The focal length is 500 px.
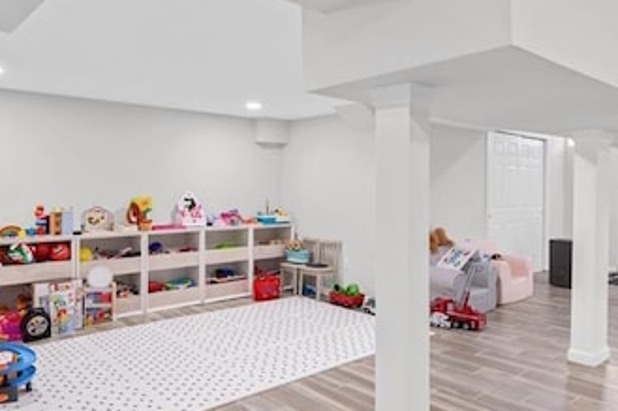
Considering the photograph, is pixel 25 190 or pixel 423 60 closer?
pixel 423 60

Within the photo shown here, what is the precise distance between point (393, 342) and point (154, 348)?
2758mm

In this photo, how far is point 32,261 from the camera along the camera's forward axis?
501 cm

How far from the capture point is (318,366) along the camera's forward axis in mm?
3885

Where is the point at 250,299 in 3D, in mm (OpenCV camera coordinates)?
(-748, 1185, 6296)

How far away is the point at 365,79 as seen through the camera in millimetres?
2053

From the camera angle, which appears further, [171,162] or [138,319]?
[171,162]

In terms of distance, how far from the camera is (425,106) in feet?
7.41

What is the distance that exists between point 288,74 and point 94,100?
2687 mm

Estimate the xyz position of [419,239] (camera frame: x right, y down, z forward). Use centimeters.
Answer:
(50, 15, 224)

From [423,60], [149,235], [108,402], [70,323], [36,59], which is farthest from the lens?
[149,235]

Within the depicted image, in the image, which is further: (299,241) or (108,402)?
(299,241)

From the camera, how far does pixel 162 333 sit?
188 inches

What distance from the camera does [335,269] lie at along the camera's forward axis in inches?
252

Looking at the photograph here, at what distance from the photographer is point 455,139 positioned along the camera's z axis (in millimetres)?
6584

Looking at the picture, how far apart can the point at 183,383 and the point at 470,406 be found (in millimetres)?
1962

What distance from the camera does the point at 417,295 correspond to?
7.38 ft

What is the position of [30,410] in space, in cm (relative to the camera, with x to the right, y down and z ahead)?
(-176, 129, 313)

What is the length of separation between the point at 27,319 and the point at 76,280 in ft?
1.96

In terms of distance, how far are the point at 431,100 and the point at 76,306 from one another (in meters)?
4.16

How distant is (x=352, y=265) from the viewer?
6431 millimetres

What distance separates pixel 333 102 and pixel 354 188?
4.49 feet

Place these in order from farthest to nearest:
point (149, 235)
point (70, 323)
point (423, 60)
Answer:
point (149, 235) > point (70, 323) > point (423, 60)
